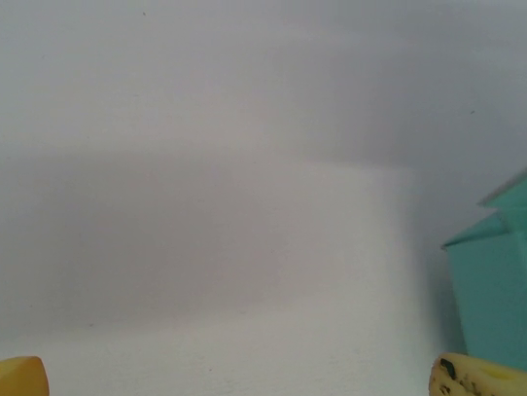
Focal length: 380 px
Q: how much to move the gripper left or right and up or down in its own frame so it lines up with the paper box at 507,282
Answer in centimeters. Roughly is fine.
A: Right 12cm / down 3cm.
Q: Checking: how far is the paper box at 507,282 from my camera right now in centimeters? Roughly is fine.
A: 18cm.
